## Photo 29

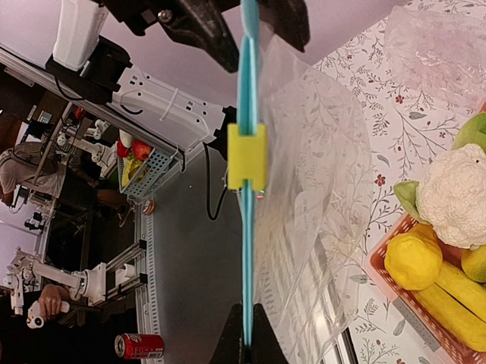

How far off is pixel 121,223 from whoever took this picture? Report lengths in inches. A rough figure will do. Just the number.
104
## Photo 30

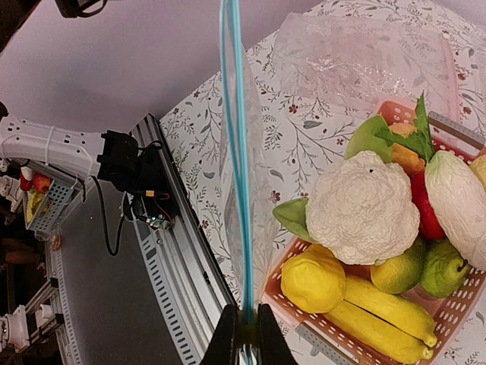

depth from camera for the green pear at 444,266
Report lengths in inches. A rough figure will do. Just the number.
8
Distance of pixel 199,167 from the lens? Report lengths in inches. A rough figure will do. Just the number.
19
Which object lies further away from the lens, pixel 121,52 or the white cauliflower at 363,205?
pixel 121,52
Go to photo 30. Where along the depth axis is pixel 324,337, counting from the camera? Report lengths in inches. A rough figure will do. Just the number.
9
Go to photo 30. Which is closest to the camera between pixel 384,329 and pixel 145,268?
pixel 384,329
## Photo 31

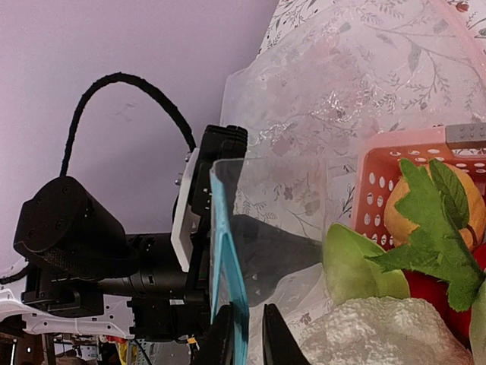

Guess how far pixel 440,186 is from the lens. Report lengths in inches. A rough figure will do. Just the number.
5
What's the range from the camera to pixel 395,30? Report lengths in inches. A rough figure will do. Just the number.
9
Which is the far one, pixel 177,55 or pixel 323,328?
pixel 177,55
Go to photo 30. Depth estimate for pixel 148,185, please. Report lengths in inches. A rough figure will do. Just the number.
18
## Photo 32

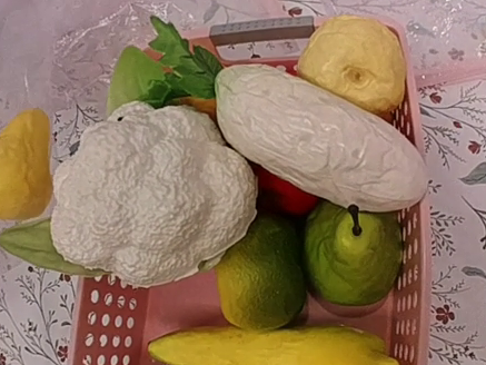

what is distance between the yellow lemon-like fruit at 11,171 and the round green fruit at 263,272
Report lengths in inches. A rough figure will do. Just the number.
7
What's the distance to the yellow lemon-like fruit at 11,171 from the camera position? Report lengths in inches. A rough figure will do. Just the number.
9
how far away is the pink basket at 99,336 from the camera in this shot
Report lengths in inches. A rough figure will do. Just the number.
9
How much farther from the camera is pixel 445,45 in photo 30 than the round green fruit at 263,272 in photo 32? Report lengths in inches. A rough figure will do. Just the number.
5
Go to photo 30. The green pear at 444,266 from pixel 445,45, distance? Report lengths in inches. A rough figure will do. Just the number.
16
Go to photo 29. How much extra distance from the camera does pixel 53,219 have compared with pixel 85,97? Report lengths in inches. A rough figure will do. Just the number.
93
